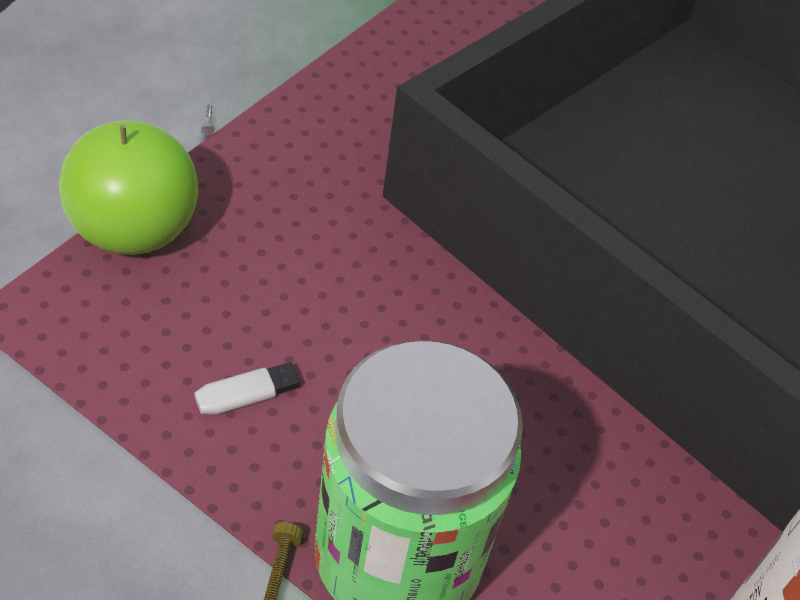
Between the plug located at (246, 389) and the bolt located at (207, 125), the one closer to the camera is the plug.
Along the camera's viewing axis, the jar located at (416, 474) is 0.39 metres out.
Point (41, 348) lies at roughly 0.53 metres from the camera.
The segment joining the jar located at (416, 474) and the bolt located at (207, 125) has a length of 0.30 metres.
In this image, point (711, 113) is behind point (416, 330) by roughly 0.11 metres.
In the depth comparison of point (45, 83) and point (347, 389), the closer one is point (347, 389).
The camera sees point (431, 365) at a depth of 0.42 metres.
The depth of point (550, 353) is 0.56 metres.
